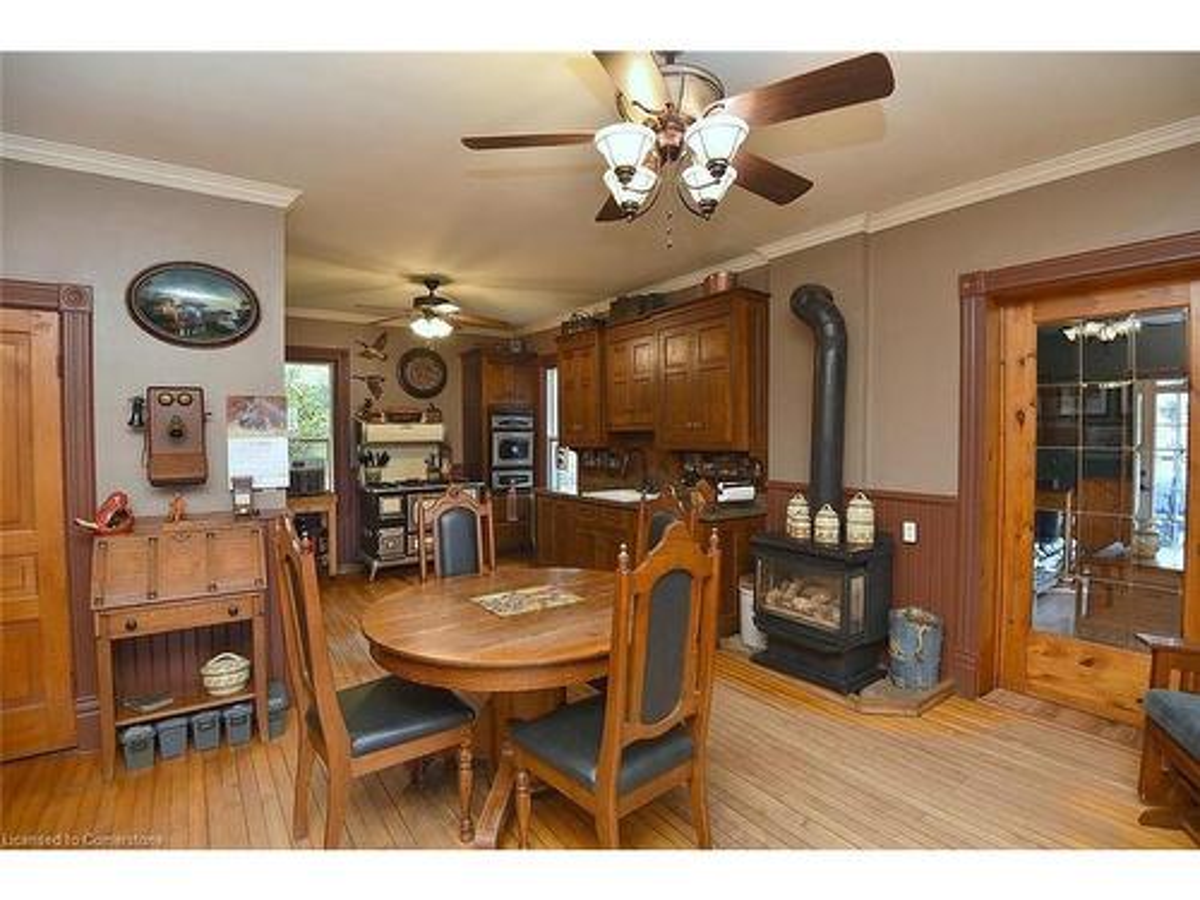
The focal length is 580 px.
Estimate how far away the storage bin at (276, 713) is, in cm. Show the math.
Edge pixels: (278, 681), (278, 737)
Physical span ≈ 26.5 cm
Apparent span = 737 - 681 = 56 px
Depth = focal length · physical span / apparent span = 580 · 26.5 / 56 = 274.5 cm
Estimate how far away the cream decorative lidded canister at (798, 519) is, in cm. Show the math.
Edge pixels: (799, 491), (797, 540)
Physical span ≈ 28.5 cm
Apparent span = √((799 - 797)² + (540 - 491)²) = 49 px
Depth = focal length · physical span / apparent span = 580 · 28.5 / 49 = 337.3 cm
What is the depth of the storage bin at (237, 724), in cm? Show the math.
Edge pixels: (237, 703), (237, 745)
Physical span ≈ 18.9 cm
Apparent span = 745 - 703 = 42 px
Depth = focal length · physical span / apparent span = 580 · 18.9 / 42 = 261.0 cm
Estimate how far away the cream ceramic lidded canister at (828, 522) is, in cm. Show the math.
Edge pixels: (827, 503), (826, 545)
Physical span ≈ 23.7 cm
Apparent span = √((827 - 826)² + (545 - 503)²) = 42 px
Depth = focal length · physical span / apparent span = 580 · 23.7 / 42 = 327.3 cm
